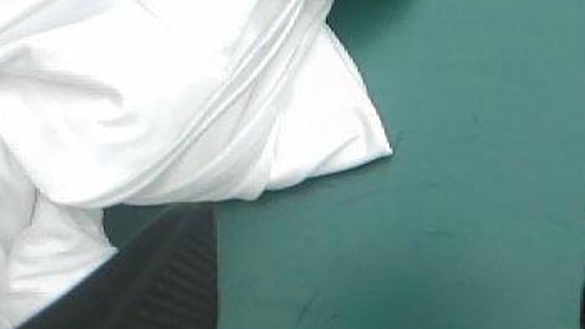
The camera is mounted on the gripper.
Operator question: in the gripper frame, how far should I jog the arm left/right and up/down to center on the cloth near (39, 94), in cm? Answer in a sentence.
Move the gripper 15.2cm to the left and 7.0cm down.
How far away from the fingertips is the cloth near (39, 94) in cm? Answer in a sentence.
Distance is 27.7cm.
